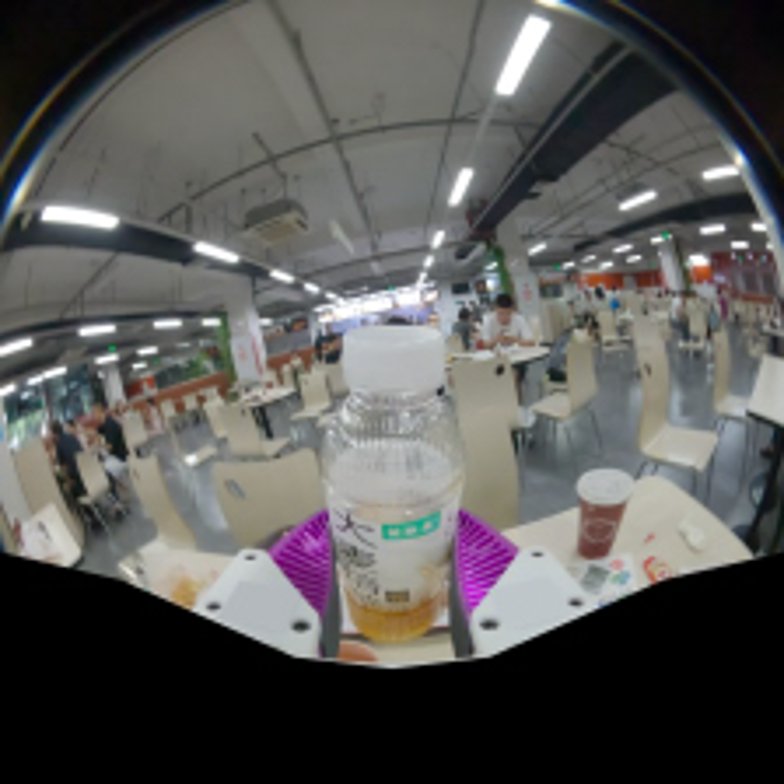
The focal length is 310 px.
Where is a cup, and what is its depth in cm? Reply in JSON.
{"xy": [607, 495], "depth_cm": 31.4}
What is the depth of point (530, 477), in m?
1.995
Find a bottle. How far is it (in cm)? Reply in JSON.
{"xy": [393, 470], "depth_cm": 9.4}
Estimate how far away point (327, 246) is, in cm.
644.1
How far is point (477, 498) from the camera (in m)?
0.751
